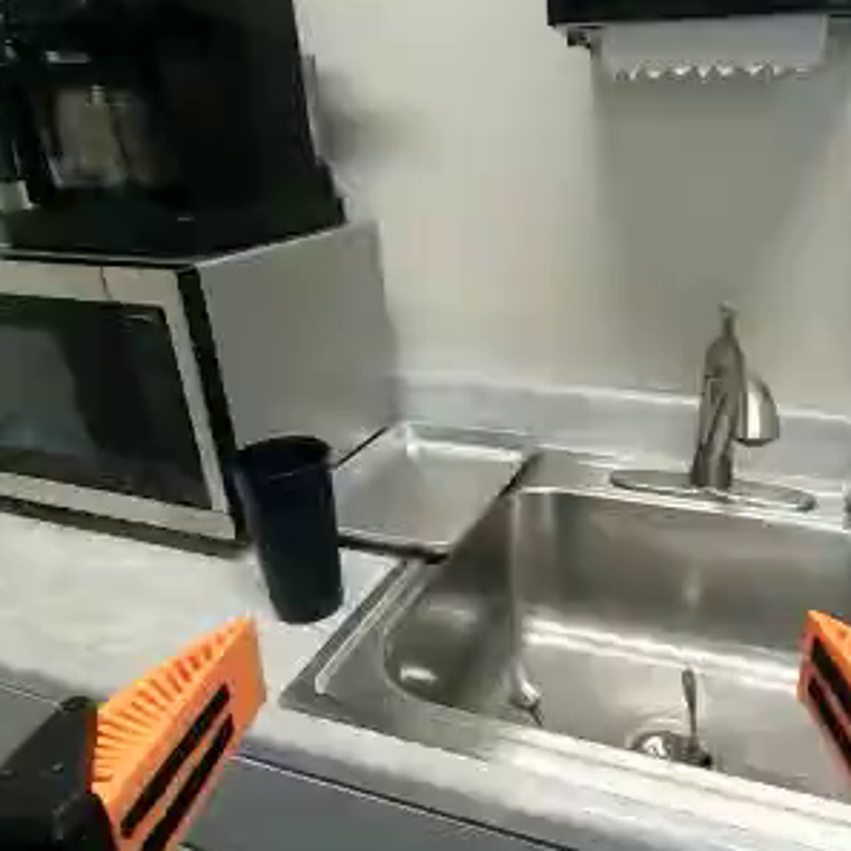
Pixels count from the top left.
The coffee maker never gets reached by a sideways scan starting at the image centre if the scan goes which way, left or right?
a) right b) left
a
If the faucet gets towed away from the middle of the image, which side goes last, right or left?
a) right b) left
b
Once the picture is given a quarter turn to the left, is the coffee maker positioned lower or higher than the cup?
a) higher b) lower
b
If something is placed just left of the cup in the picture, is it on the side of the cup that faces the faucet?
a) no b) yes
a
